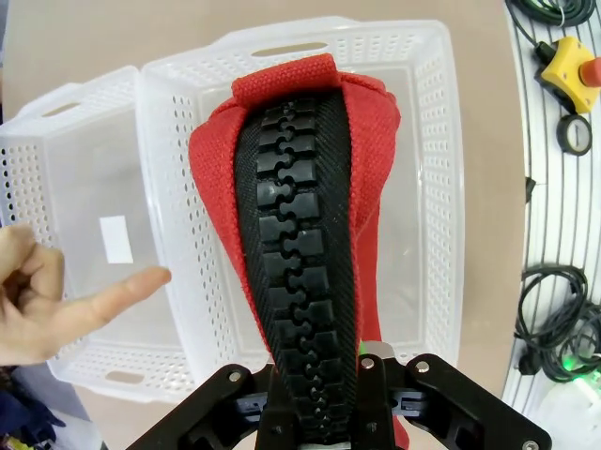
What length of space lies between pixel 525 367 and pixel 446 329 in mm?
342

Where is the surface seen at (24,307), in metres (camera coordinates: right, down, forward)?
(-0.170, 0.047, 0.156)

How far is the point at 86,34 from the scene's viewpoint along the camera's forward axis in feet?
0.889

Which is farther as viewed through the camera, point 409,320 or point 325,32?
point 409,320

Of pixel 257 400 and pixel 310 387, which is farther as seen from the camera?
pixel 257 400

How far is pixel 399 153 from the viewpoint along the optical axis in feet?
0.889

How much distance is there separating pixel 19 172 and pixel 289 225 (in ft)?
1.232

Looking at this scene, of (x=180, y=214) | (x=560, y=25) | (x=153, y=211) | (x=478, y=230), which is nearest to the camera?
(x=153, y=211)

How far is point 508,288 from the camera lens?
0.949 feet

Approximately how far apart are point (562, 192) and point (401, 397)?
1.503ft

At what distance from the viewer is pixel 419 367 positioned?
9.7cm

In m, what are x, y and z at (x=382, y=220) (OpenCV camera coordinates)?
(0.069, -0.009, 0.287)

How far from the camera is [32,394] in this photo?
1.896 m

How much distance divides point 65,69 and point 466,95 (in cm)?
41.0

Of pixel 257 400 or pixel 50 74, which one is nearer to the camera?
pixel 257 400

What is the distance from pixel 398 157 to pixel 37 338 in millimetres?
292

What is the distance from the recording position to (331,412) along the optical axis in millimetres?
77

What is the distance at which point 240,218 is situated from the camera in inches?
2.92

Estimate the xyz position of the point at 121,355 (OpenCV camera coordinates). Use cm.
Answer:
(-21.0, 14.6, 34.0)

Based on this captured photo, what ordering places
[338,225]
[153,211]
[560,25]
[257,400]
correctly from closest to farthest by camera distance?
[338,225]
[257,400]
[153,211]
[560,25]

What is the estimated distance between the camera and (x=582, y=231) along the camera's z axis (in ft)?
1.283

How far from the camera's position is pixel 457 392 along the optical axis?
0.083 m

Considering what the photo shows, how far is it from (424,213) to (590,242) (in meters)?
0.363
